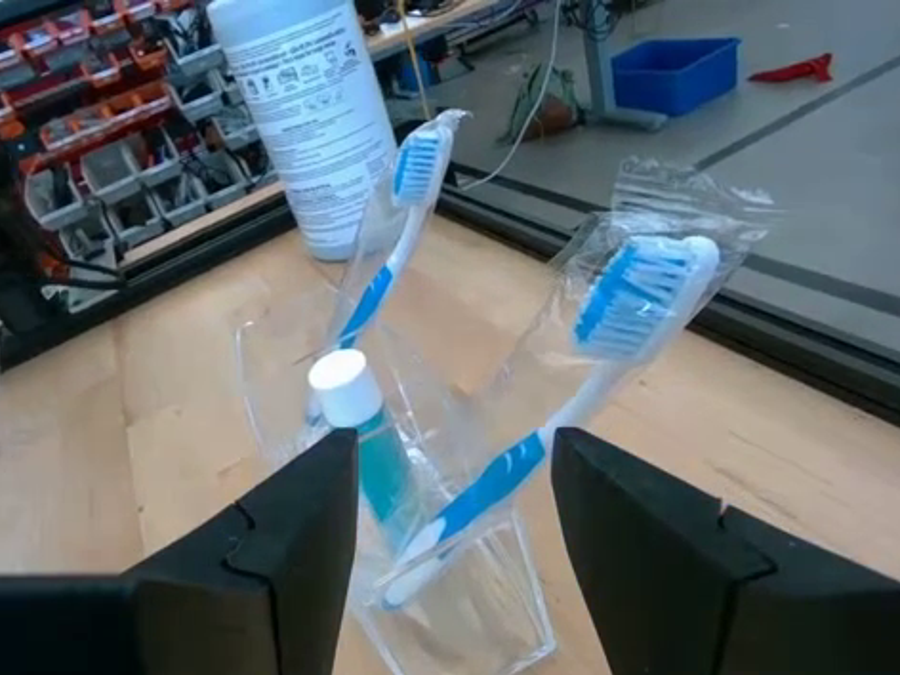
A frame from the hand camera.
Relative to where the hand is now, is the holder at pixel (466, 632) left or right?
right

wrist cam says up or down from the gripper axis for the holder at pixel (466, 632)?
down

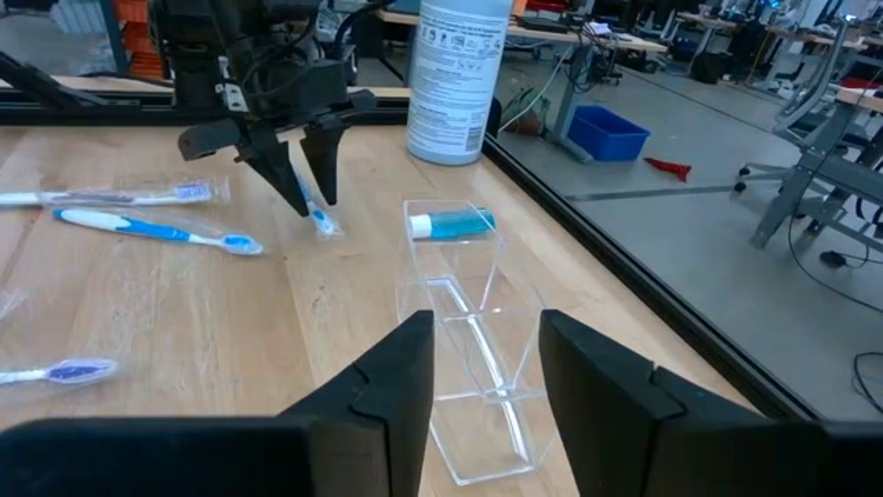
Relative to where the hand is now, is the toothbrush at pixel (235, 242) left or right?
left

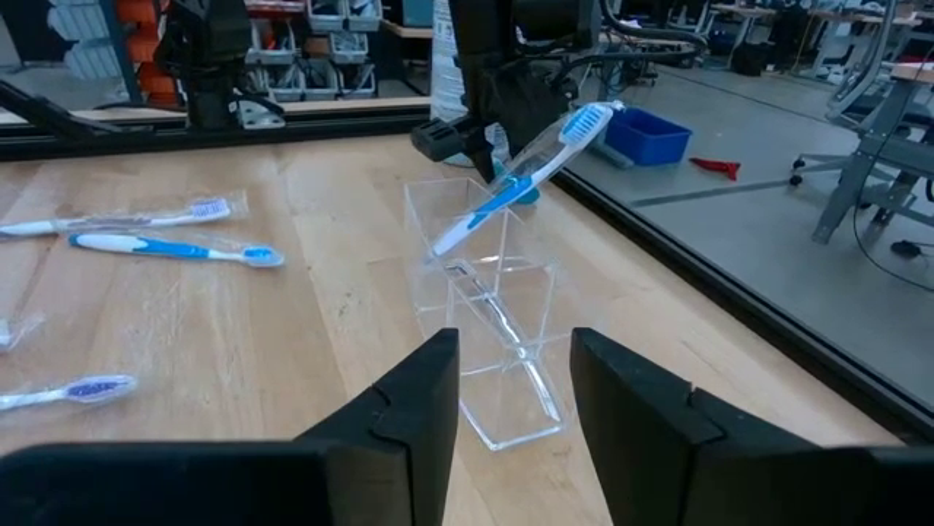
Relative to where the hand is now, is the blue-and-white toothbrush at pixel (95, 389) left or right?
left

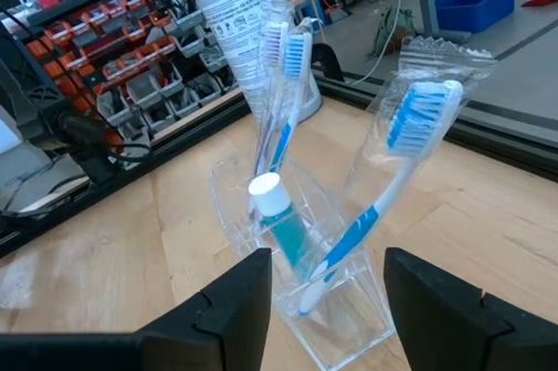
Relative to where the hand is now, is the holder at pixel (347, 325) left or right?
right

